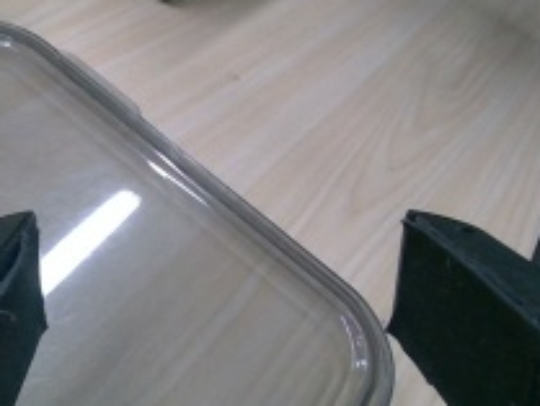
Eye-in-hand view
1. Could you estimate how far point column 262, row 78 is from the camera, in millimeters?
267 millimeters
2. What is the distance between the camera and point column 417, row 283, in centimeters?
9.5 centimeters
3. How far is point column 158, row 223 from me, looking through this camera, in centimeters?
18.9 centimeters
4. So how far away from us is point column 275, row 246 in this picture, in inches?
8.1 inches
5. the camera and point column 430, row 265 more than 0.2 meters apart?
no
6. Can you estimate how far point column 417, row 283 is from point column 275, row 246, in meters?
0.113 meters
